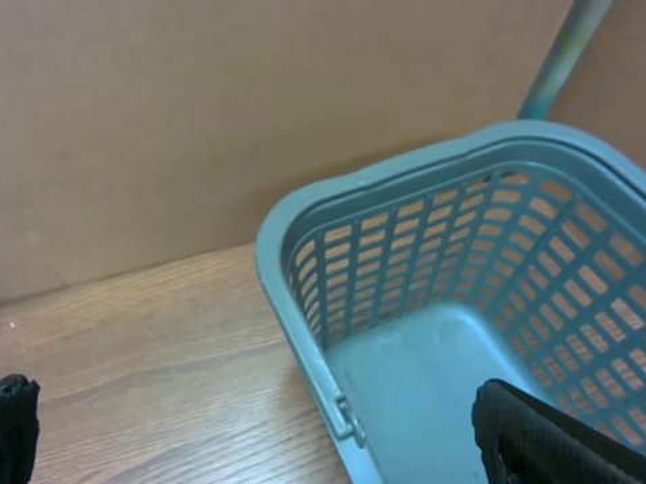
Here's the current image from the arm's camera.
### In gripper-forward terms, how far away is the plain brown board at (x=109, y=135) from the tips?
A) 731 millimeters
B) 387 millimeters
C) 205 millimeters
B) 387 millimeters

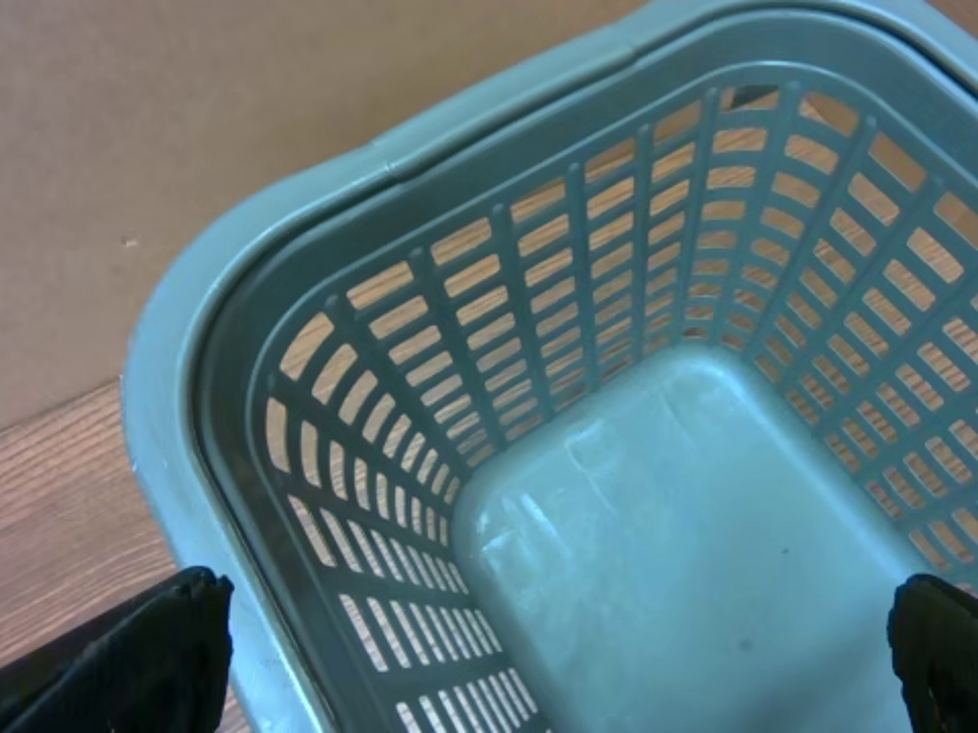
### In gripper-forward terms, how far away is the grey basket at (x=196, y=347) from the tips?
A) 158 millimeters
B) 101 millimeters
B) 101 millimeters

